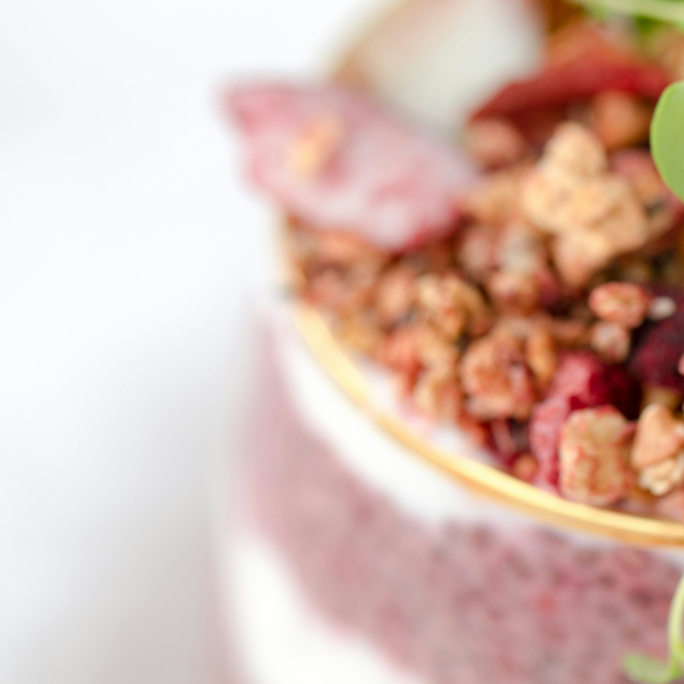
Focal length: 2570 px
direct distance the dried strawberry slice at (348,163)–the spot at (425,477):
29mm
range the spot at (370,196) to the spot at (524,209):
14mm
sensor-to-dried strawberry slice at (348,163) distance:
213mm
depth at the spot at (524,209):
207mm
